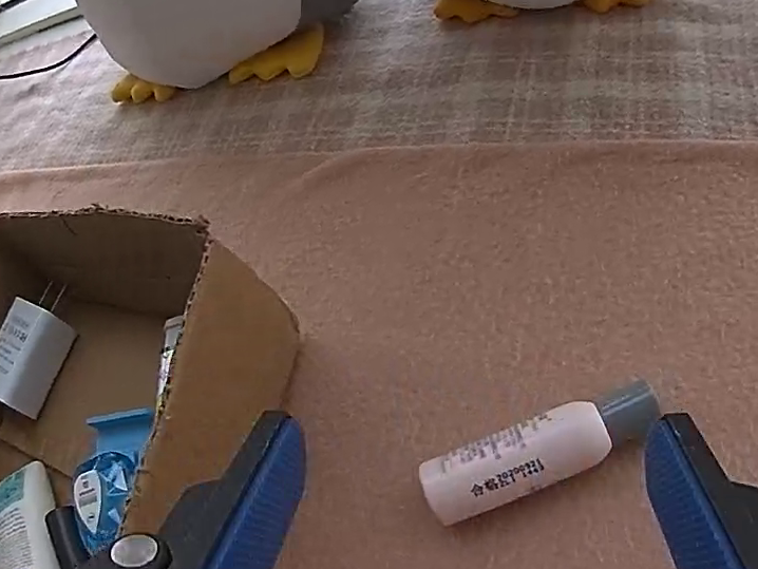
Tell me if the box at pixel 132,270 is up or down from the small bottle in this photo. up
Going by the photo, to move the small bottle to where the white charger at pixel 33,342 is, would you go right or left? left
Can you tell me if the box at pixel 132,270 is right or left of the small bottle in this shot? left
